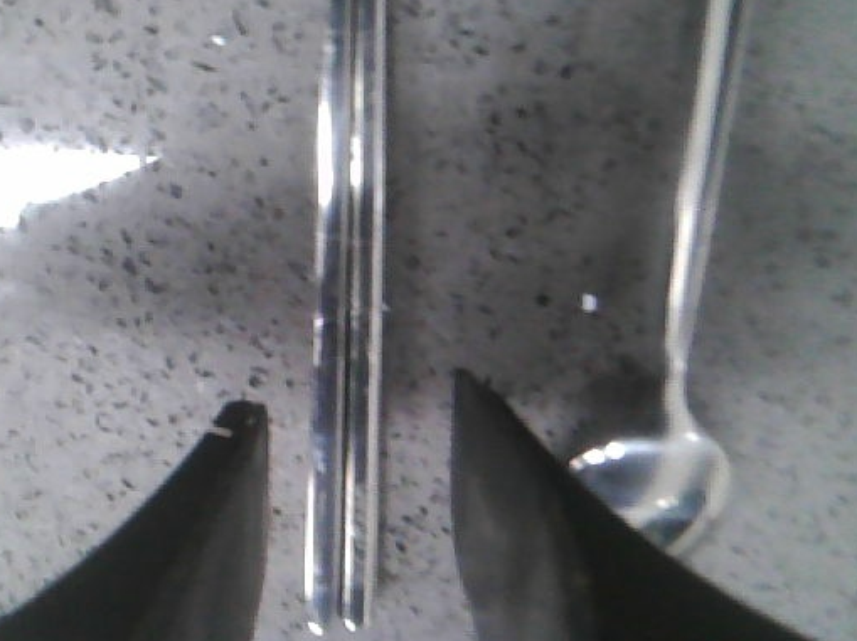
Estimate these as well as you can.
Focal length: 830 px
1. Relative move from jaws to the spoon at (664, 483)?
59 millimeters right; 34 millimeters down; 41 millimeters forward
